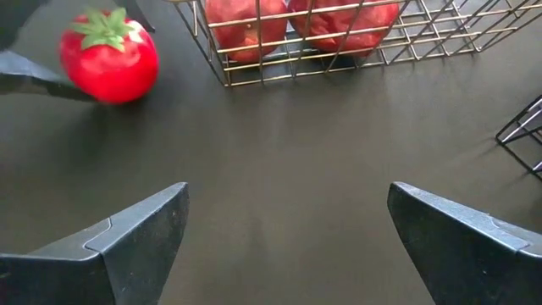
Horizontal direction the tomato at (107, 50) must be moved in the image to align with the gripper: right.
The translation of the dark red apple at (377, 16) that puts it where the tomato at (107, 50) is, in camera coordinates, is 194mm left, 28mm down and 8mm back.
